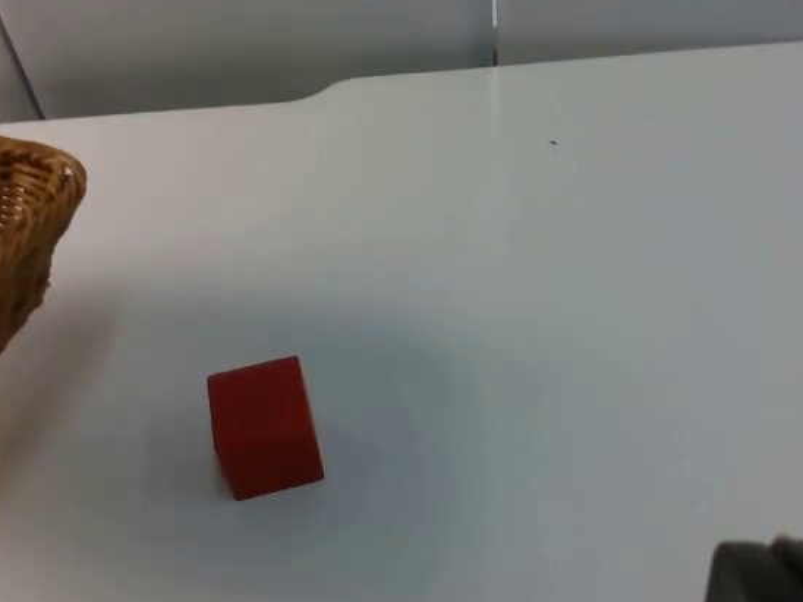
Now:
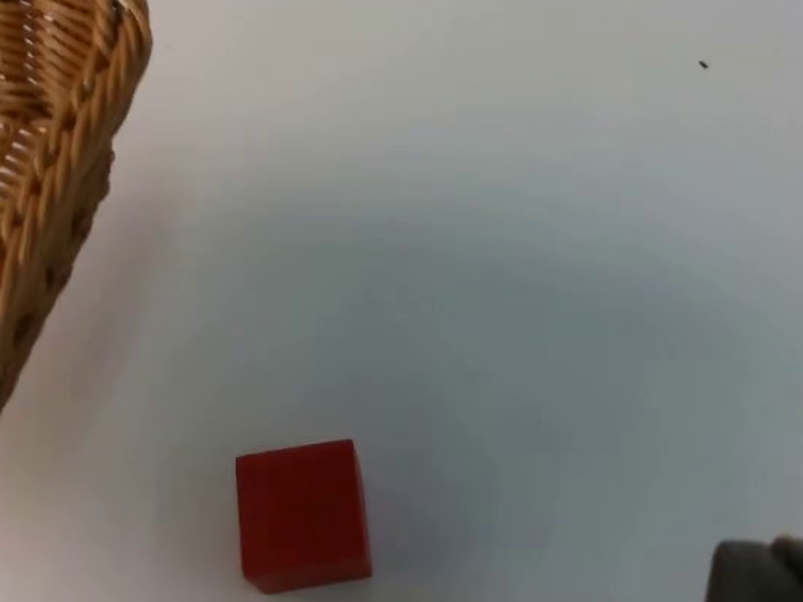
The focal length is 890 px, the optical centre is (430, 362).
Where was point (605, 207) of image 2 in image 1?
[491, 233]
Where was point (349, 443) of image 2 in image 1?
[295, 360]
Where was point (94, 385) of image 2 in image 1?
[94, 383]
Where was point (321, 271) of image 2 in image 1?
[274, 293]
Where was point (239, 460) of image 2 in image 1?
[210, 379]
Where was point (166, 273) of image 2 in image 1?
[152, 307]
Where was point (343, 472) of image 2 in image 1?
[292, 378]
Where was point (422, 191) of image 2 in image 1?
[350, 238]
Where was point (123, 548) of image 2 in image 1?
[118, 486]
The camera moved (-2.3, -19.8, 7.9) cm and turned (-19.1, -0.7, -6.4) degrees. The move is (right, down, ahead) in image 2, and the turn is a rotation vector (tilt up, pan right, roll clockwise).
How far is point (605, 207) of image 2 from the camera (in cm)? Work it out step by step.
Match in image 1: (491, 233)
Lens distortion: small
Corrected for the turn = (491, 233) rotated by (19.1, 0.7, 6.4) degrees = (543, -88)
Shift in y = -88 − 207 = -295 px
Pixels from centre = -88 − 362 = -450 px
Depth = (focal length × move down − pixels from centre × move ahead) ÷ shift = (890 × (-19.8) − (-450) × 7.9) ÷ (-295) = (-17622 − (-3555)) ÷ (-295) = -14067 ÷ (-295) = 47.7 cm
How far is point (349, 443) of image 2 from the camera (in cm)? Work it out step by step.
Match in image 1: (295, 360)
Lens distortion: small
Corrected for the turn = (295, 360) rotated by (19.1, 0.7, 6.4) degrees = (317, 37)
Shift in y = 37 − 443 = -406 px
Pixels from centre = 37 − 362 = -325 px
Depth = (focal length × move down − pixels from centre × move ahead) ÷ shift = (890 × (-19.8) − (-325) × 7.9) ÷ (-406) = (-17622 − (-2567.5)) ÷ (-406) = -15054.5 ÷ (-406) = 37.1 cm
